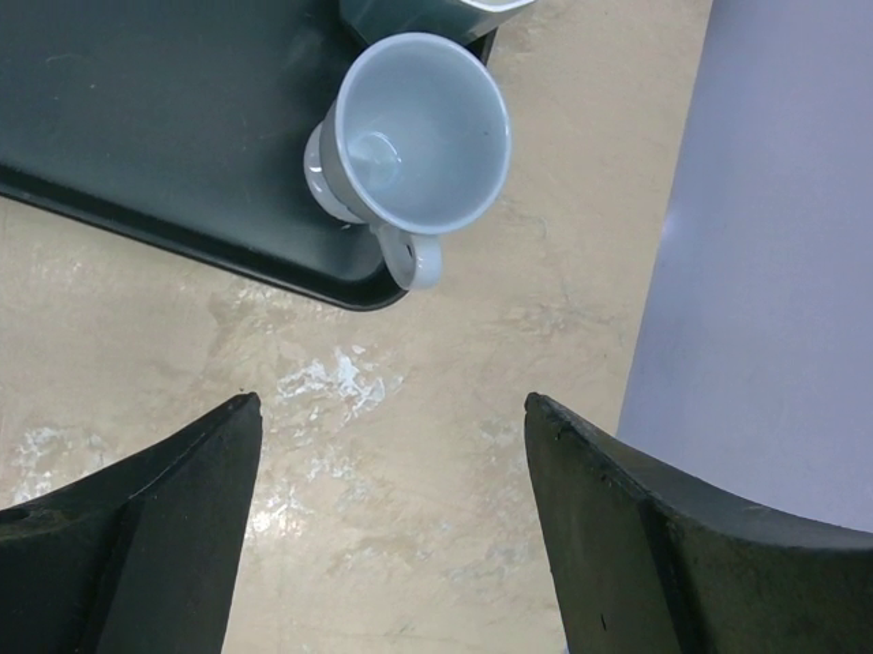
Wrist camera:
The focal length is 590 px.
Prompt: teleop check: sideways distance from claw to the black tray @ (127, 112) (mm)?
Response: 134 millimetres left to line up with the black tray @ (127, 112).

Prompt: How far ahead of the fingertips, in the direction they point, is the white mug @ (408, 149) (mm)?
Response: Something like 212 millimetres.

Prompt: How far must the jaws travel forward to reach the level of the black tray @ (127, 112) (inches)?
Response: Approximately 8.0 inches.

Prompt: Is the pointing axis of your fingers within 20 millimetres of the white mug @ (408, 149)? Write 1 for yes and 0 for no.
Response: 0

